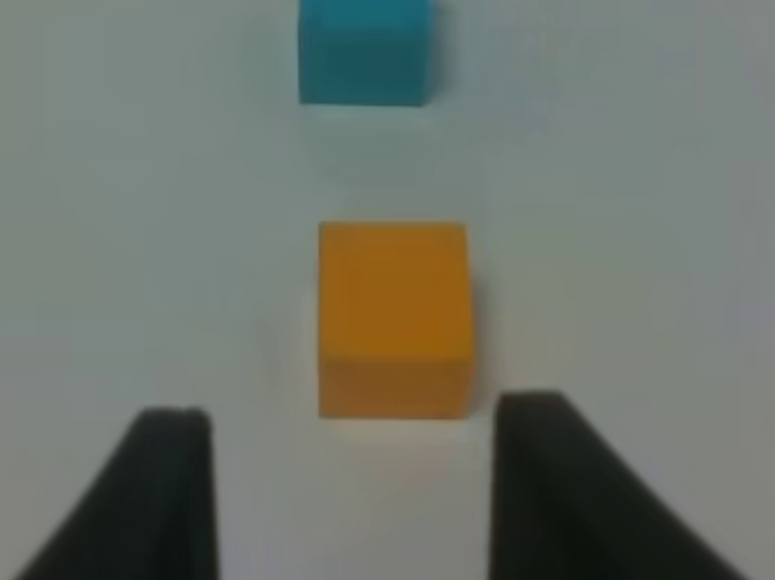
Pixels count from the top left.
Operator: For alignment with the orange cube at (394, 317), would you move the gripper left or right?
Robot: To grasp the orange cube at (394, 317), the jaws have to slide right.
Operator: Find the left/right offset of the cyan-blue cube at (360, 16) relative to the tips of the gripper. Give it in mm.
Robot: The arm's lateral step to align the jaws with the cyan-blue cube at (360, 16) is 26 mm right.
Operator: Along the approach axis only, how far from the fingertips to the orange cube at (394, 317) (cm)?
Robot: The forward offset of the orange cube at (394, 317) from the gripper's fingertips along the approach axis is 20.4 cm.
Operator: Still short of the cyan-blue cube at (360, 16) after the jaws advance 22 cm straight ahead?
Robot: Yes.
